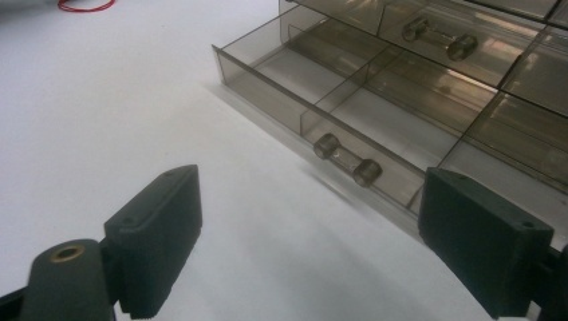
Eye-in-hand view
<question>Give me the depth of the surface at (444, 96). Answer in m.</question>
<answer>About 0.190 metres.</answer>
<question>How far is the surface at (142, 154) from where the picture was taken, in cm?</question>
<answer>Around 17.4 centimetres.</answer>
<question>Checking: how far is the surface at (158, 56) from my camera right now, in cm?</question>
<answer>Roughly 23.5 centimetres.</answer>
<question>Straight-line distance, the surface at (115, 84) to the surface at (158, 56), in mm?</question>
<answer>They're about 42 millimetres apart.</answer>
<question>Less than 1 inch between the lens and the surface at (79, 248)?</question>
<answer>no</answer>
